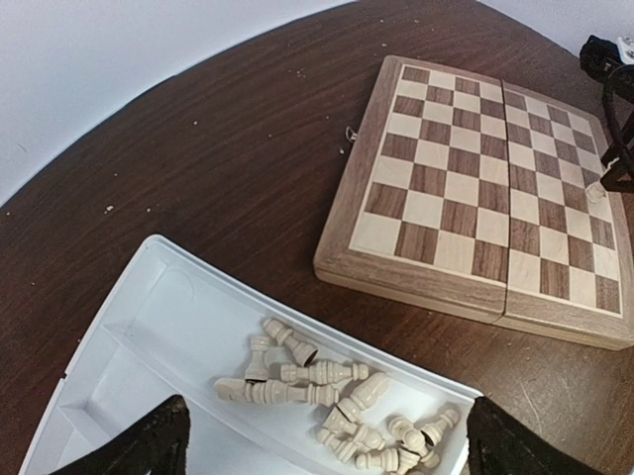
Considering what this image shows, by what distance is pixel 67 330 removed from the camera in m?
0.245

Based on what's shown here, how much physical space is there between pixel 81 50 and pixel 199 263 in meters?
0.372

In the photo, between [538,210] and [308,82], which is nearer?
[538,210]

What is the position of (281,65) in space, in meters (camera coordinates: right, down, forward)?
(-0.058, -0.240, 0.395)

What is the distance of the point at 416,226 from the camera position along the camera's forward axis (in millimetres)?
246

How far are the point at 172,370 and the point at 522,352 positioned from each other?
270mm

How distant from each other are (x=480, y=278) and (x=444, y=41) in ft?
1.285

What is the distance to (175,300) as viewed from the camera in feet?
0.825

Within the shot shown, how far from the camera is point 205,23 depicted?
403mm

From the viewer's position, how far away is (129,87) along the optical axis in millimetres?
398

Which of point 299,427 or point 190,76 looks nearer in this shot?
point 299,427

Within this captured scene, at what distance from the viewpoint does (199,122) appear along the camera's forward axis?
1.158ft

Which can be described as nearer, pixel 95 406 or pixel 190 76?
pixel 95 406

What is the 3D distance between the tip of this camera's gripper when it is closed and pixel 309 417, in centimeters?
13.1

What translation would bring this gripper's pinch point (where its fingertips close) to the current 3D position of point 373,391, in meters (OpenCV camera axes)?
(0.030, 0.041, 0.109)

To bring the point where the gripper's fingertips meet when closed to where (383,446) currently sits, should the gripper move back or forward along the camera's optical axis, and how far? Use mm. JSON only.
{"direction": "forward", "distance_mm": 95}

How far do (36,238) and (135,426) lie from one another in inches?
14.85

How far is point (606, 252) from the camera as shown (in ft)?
0.738

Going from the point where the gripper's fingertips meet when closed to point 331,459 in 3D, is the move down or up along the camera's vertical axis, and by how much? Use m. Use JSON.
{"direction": "down", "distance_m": 0.089}

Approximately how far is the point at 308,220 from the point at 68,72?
397mm

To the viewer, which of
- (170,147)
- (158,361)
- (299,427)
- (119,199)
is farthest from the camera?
(170,147)

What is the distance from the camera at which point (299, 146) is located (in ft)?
1.056

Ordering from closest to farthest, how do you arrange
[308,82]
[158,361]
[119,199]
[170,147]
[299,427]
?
[299,427] → [158,361] → [119,199] → [170,147] → [308,82]

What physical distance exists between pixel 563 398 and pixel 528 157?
0.716 ft

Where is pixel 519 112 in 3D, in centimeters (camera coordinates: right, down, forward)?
(21.2, -14.8, 30.3)

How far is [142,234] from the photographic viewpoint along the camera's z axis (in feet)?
0.942

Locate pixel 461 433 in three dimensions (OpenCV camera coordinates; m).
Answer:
(0.086, 0.119, 0.178)
